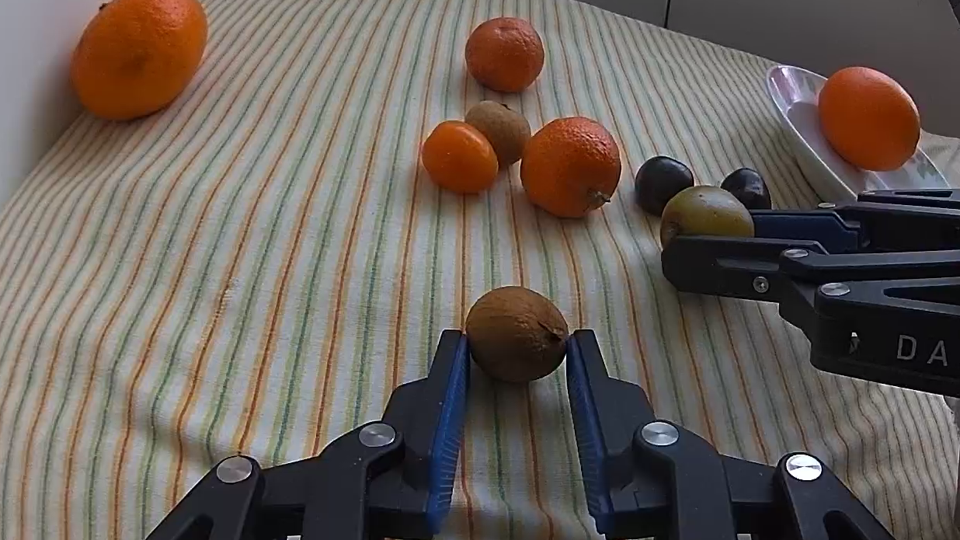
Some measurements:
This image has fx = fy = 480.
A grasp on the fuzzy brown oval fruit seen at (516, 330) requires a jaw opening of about 1 inch.
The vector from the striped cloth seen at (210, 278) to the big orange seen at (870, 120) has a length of 13 inches.
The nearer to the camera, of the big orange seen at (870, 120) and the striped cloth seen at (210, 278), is the striped cloth.
